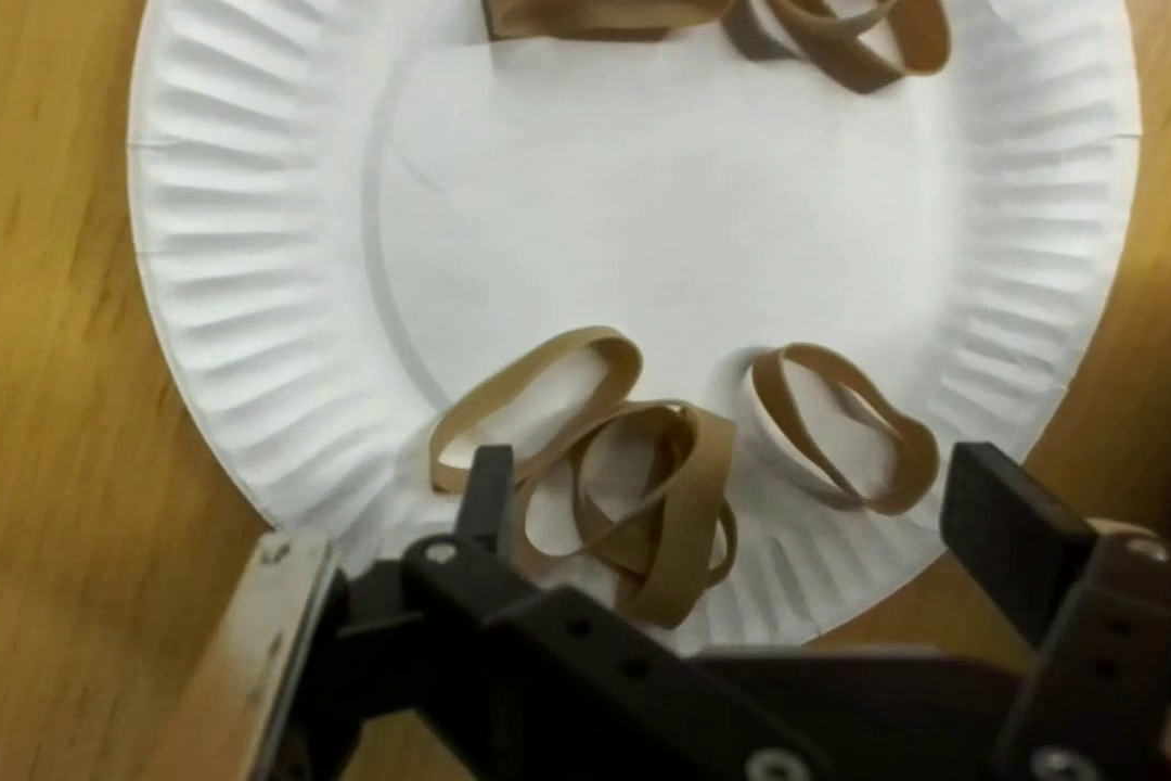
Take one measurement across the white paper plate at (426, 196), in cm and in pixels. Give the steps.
True size ≈ 22.4 cm
Edges: (156, 325), (1093, 325)
Size in the image = 1093 - 156 = 937 px
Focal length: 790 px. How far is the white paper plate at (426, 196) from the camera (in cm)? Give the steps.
Depth = focal length · true size / size in the image = 790 · 22.4 / 937 = 18.9 cm
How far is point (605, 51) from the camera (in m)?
0.175
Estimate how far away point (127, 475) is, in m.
0.178
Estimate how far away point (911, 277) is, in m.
0.203
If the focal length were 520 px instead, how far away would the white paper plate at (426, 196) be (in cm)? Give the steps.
Depth = focal length · true size / size in the image = 520 · 22.4 / 937 = 12.4 cm
